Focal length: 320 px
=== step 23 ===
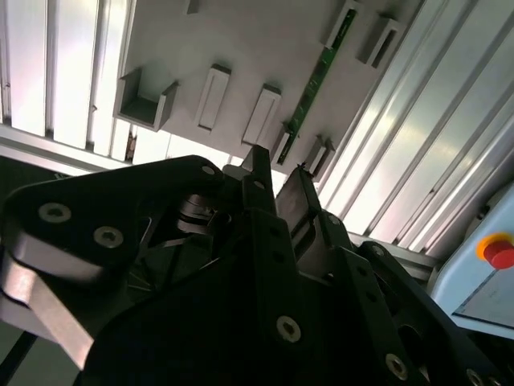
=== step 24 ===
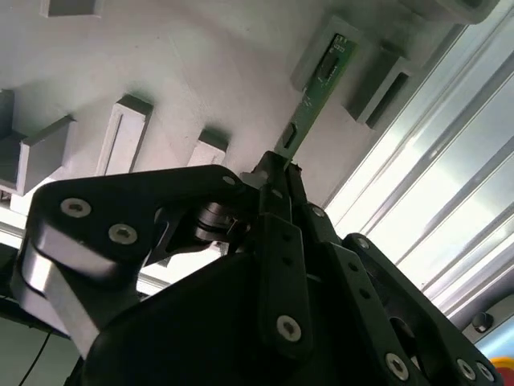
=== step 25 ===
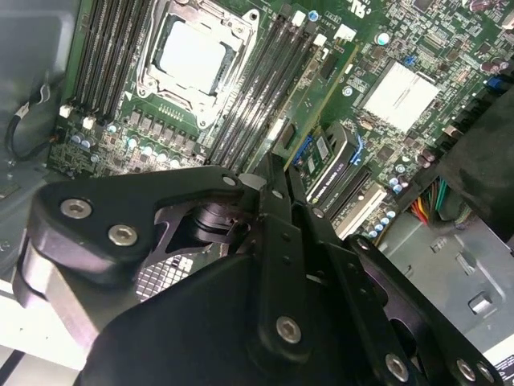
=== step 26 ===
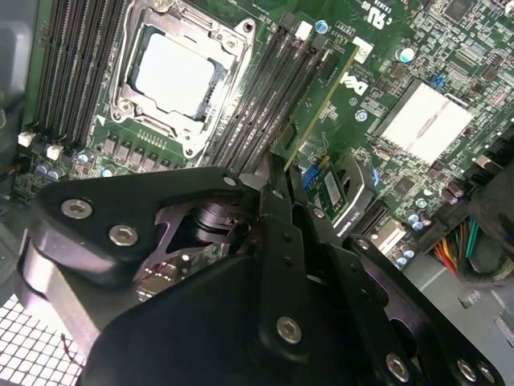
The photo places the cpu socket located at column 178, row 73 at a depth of 20 centimetres.
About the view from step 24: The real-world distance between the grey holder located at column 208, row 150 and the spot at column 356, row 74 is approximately 9 centimetres.
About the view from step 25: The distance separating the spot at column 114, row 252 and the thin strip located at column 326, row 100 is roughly 23 centimetres.
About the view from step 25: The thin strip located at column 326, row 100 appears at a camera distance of 26 centimetres.
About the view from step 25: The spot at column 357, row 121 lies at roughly 27 centimetres from the camera.
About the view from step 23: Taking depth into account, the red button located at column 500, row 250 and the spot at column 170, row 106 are 35 centimetres apart.
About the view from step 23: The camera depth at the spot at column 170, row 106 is 28 centimetres.
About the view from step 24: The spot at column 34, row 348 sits 151 centimetres from the camera.
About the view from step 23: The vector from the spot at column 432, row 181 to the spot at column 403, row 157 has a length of 5 centimetres.
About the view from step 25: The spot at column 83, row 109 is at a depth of 27 centimetres.
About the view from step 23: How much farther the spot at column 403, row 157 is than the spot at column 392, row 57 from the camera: 5 centimetres.
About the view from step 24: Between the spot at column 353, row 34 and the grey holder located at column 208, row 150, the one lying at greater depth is the grey holder located at column 208, row 150.
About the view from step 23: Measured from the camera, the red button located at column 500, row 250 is 31 centimetres away.
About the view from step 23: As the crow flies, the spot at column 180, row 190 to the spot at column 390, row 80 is 26 centimetres.
